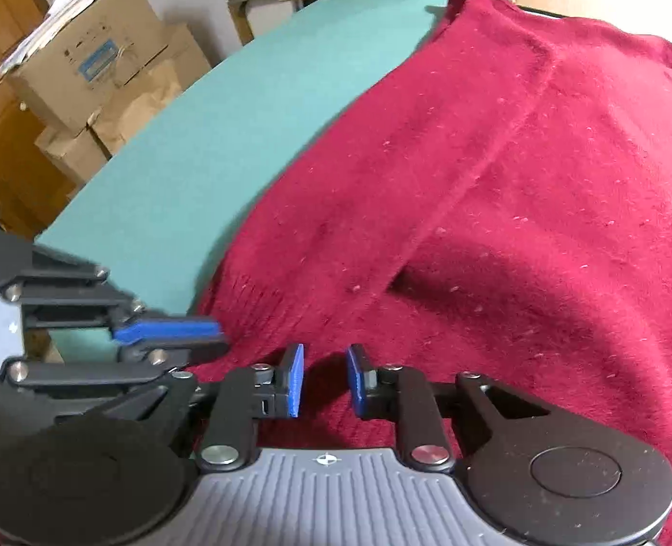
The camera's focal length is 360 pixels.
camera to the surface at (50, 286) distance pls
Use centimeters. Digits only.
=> 11.7
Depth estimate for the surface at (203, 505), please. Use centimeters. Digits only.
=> 4.3
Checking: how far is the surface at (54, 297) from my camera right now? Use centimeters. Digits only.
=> 11.2
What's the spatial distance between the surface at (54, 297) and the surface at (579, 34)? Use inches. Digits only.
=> 19.1
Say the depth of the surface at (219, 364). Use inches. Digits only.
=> 7.0
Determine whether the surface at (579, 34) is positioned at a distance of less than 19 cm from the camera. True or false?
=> False.
